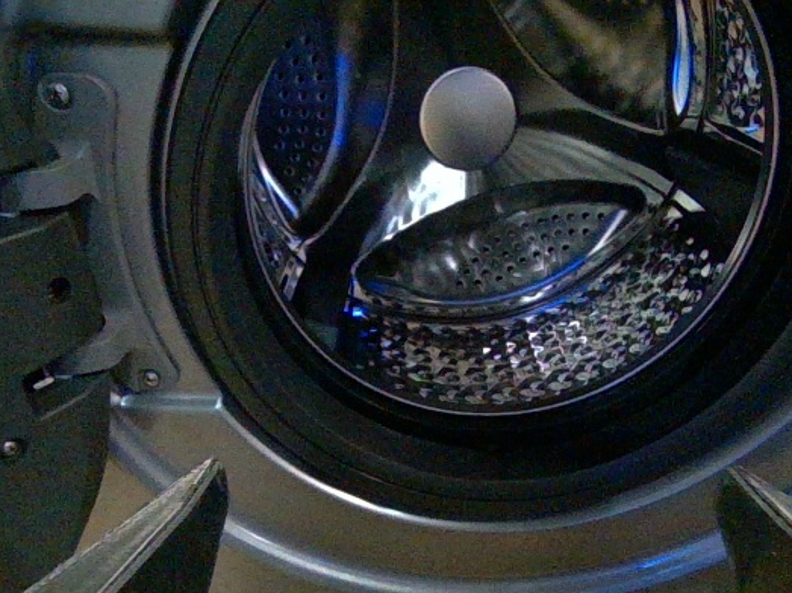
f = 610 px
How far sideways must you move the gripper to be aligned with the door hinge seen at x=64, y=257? 16.0 cm to the left.
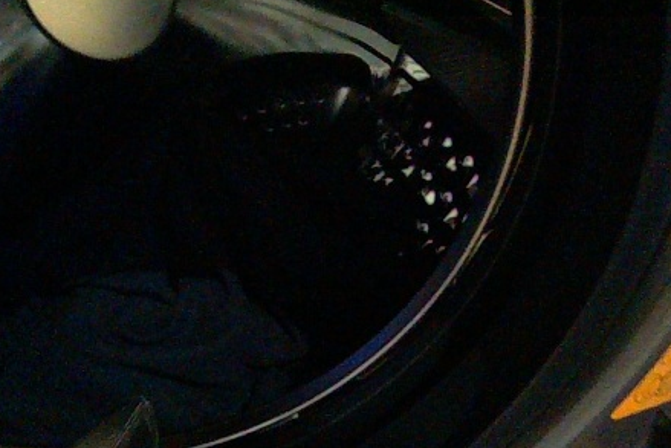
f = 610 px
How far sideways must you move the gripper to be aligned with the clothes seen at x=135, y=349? 13.2 cm to the left.
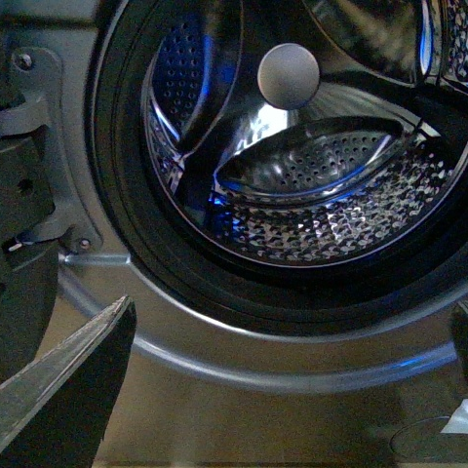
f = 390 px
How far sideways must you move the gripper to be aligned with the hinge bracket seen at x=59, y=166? 15.2 cm to the left.
